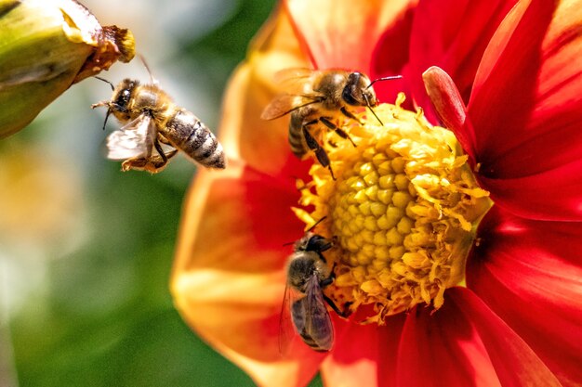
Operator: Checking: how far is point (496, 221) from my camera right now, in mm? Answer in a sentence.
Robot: That's 137 mm.
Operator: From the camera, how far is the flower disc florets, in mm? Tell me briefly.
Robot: Roughly 140 mm from the viewpoint.
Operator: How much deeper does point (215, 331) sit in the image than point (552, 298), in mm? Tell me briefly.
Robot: By about 30 mm.
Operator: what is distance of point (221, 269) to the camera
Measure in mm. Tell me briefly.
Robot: Around 162 mm.
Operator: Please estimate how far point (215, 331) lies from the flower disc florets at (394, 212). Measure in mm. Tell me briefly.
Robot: Around 29 mm, point to point.
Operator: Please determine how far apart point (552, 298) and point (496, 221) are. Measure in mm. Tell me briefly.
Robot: Approximately 12 mm.
